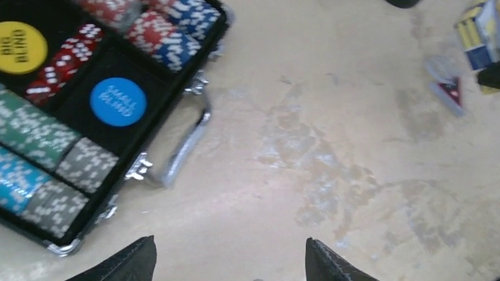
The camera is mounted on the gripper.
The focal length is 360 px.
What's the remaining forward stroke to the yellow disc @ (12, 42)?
about 0.231 m
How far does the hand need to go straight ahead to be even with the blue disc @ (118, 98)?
about 0.213 m
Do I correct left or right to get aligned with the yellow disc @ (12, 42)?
left
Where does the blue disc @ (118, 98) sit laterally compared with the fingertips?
left 0.118 m
